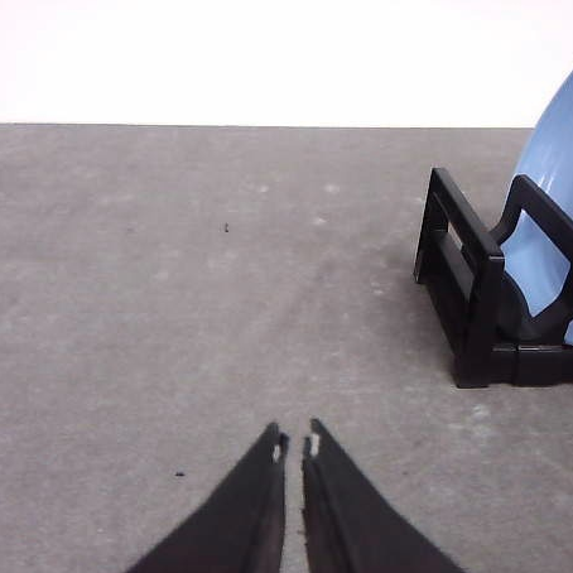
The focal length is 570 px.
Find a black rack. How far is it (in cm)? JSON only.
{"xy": [501, 343], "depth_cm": 30.8}
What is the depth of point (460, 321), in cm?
31.5
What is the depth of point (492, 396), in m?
0.303
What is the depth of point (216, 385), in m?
0.307
